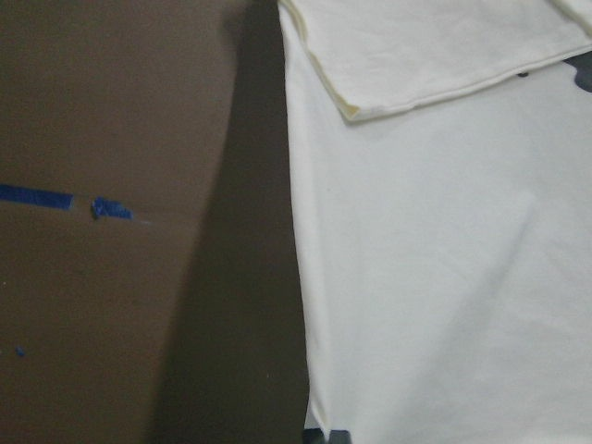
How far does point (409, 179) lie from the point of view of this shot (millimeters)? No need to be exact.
285 mm
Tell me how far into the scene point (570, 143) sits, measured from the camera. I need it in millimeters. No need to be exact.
312 mm
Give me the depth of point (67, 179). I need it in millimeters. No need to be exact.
266 mm
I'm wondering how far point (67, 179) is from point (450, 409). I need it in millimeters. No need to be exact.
272 mm
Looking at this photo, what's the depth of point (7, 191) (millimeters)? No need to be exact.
260 mm
